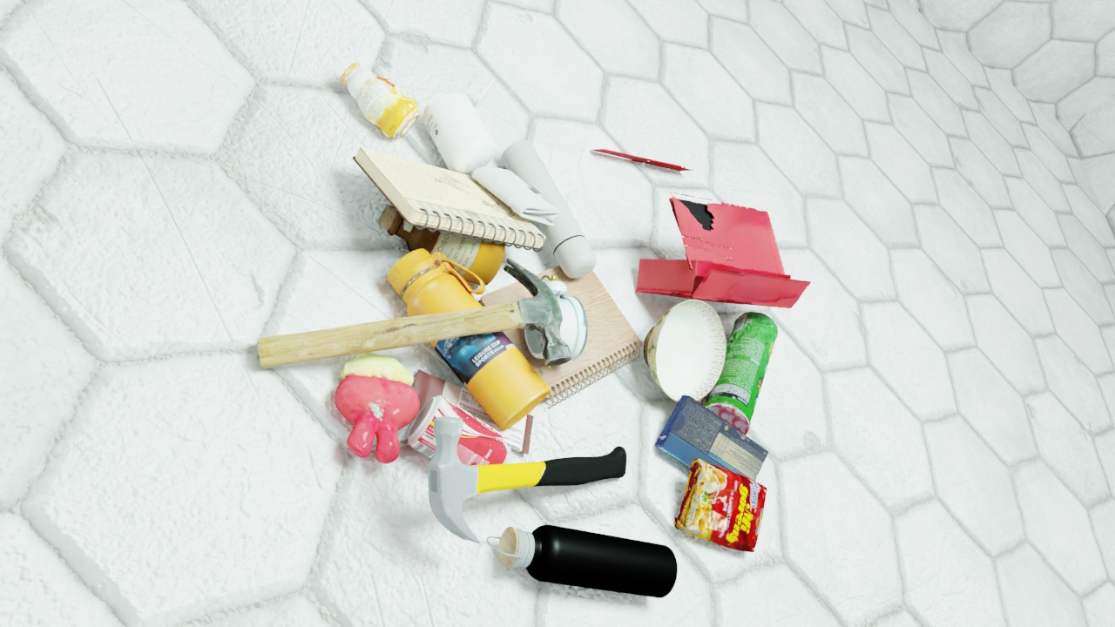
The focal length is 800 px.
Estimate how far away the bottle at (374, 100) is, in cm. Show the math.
Edges: (343, 72), (411, 126)
True span ≈ 11.8 cm
Span in the image = sqrt((411 - 343)^2 + (126 - 72)^2) = 87 px
Depth = focal length * true span / span in the image = 800 * 11.8 / 87 = 108.5 cm
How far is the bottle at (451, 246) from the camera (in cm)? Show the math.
Edges: (378, 223), (501, 266)
True span ≈ 16.5 cm
Span in the image = sqrt((501 - 378)^2 + (266 - 223)^2) = 130 px
Depth = focal length * true span / span in the image = 800 * 16.5 / 130 = 101.5 cm
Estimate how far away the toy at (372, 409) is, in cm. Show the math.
Edges: (378, 355), (378, 461)
True span ≈ 11.5 cm
Span in the image = 461 - 355 = 106 px
Depth = focal length * true span / span in the image = 800 * 11.5 / 106 = 86.8 cm
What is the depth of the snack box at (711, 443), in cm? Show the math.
Edges: (669, 418), (757, 476)
True span ≈ 14.6 cm
Span in the image = sqrt((757 - 669)^2 + (476 - 418)^2) = 105 px
Depth = focal length * true span / span in the image = 800 * 14.6 / 105 = 111.2 cm
